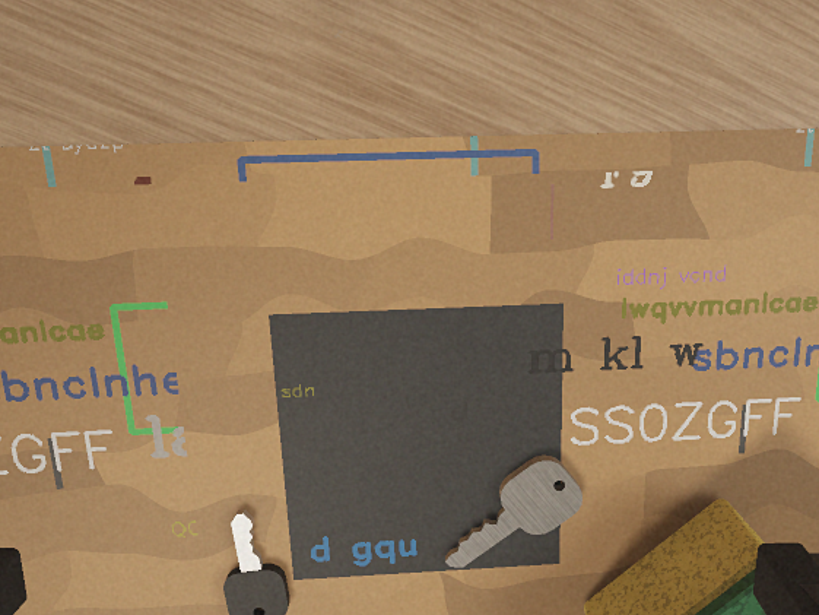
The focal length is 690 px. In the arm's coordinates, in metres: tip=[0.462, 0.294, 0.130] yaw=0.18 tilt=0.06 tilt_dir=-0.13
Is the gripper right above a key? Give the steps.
Key: pixel (524, 507)
Going straight down, the gripper lands at: (407, 317)
Error right in the picture ≈ 0.039 m
Error up in the picture ≈ -0.067 m
Picture right, in the arm's axes = (cos(yaw), sin(yaw)) = (cos(0.18), sin(0.18)) = (0.984, 0.179)
Picture up, in the arm's axes = (-sin(yaw), cos(yaw)) = (-0.179, 0.984)
Move = error right · picture right + error up · picture up = 0.039 · (0.984, 0.179) + (-0.067) · (-0.179, 0.984) = (0.050, -0.059) m
Goal = tip + move = (0.462, 0.294) + (0.050, -0.059) = (0.512, 0.235) m
Length of the move = √(0.050² + (-0.059)²) = 0.077 m
Lined up (within 0.02 m)? 0.077 ≥ 0.02, so no
